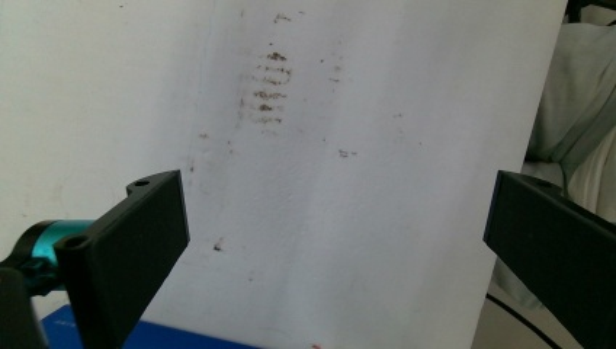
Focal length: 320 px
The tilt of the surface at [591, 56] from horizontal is 4°.
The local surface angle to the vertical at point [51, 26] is 90°.
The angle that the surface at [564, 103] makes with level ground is 26°.
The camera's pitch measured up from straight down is 5°.
